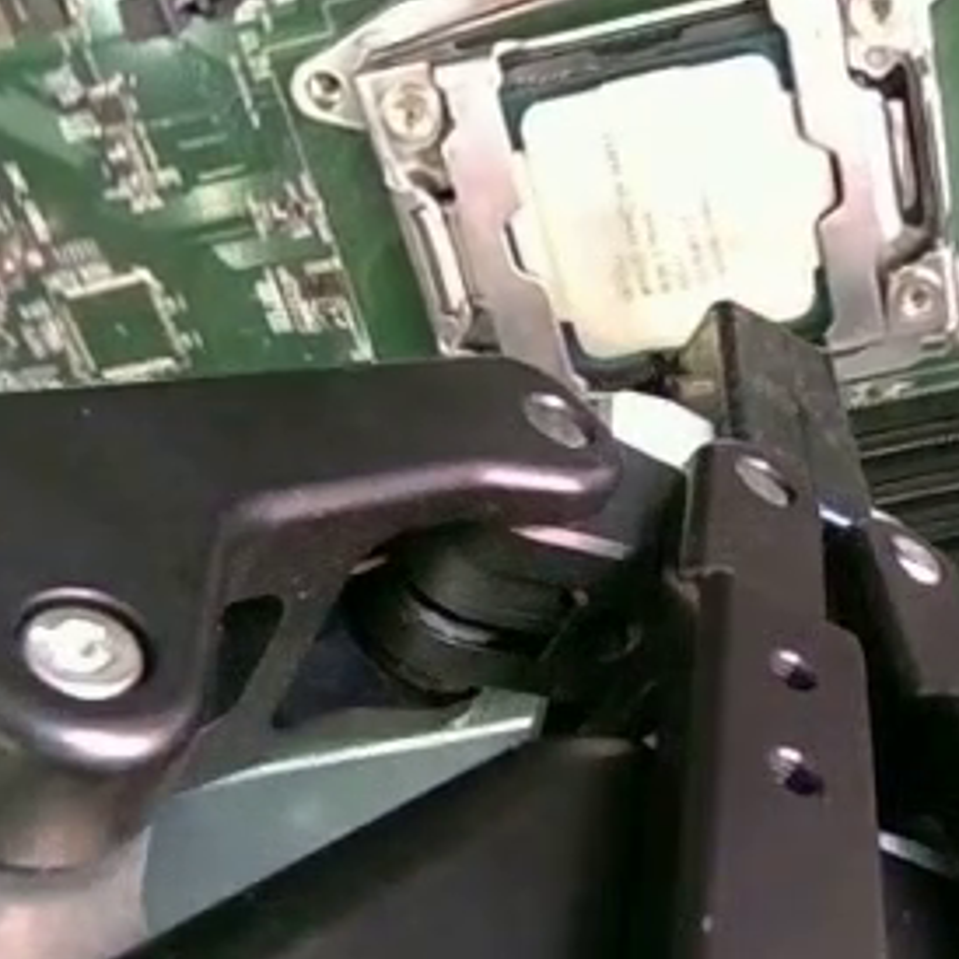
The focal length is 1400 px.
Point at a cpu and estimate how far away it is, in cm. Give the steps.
Location: (659, 215)
Opposite edges: (516, 240), (831, 172)
Apparent size = √((831 − 516)² + (240 − 172)²) = 322 px
True size ≈ 4.9 cm
Depth = focal length × true size ÷ apparent size = 1400 × 4.9 ÷ 322 = 21.3 cm
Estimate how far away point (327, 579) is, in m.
0.096
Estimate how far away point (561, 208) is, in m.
0.209
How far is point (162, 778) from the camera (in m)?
0.071
